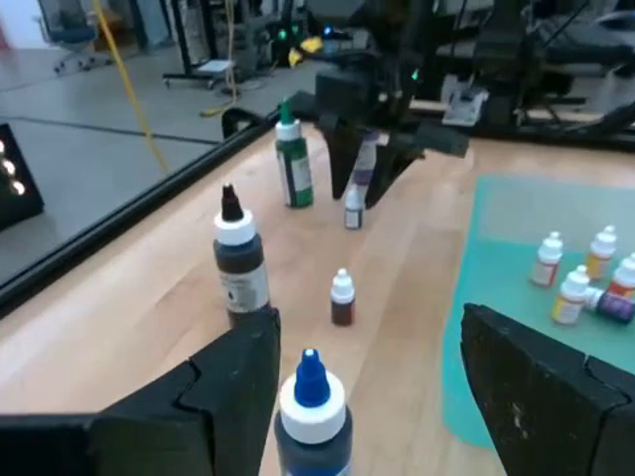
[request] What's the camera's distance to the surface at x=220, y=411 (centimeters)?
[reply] Looks like 6.3 centimeters.
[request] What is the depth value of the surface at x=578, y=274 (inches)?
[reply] Close to 13.2 inches.
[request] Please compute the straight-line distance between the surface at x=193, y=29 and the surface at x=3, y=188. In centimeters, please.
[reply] Close to 277.7 centimeters.
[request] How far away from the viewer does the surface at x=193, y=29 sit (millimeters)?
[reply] That's 4447 millimeters.
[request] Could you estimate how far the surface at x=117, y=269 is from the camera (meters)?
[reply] About 0.432 meters from the camera.
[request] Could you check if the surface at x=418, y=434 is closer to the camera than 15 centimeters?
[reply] no
